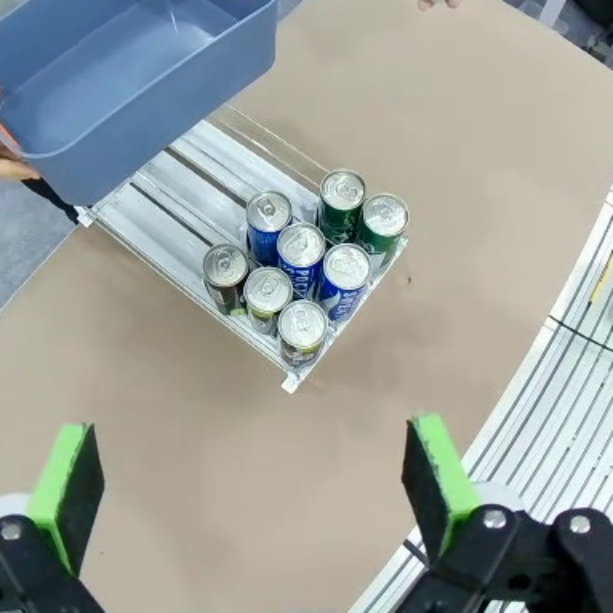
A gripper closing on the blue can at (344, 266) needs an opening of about 47 mm.
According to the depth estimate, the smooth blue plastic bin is 592 mm from the camera.
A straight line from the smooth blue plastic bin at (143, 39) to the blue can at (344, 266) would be 328 mm long.
